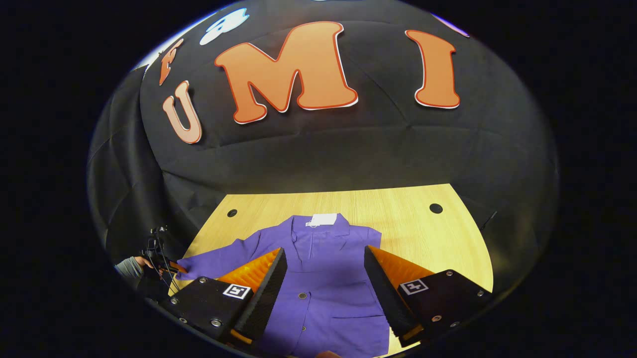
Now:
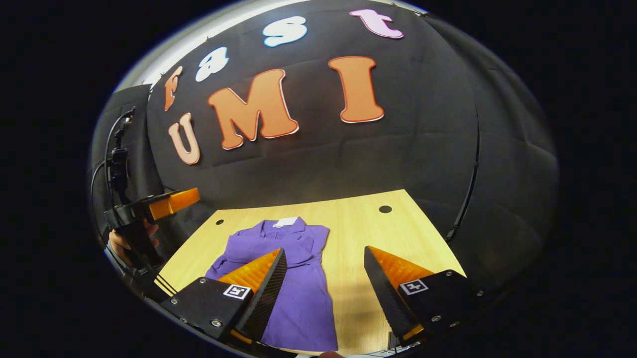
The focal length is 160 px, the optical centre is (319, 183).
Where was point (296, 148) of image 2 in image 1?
[346, 127]
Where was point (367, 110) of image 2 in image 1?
[444, 95]
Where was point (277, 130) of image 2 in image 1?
[325, 100]
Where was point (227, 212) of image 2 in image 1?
[240, 198]
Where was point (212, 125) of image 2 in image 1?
[220, 92]
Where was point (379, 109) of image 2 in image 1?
[457, 97]
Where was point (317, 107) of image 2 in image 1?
[387, 76]
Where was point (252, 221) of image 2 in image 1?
[274, 213]
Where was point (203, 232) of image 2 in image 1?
[213, 226]
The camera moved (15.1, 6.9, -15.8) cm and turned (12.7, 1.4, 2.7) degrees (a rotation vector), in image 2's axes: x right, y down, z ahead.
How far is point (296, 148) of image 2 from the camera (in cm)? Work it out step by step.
In image 1: (346, 127)
Lens distortion: too large to triangulate
Depth by eye ≈ 61.0 cm
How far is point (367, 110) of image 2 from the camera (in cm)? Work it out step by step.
In image 1: (444, 95)
Lens distortion: too large to triangulate
Depth by eye ≈ 48.6 cm
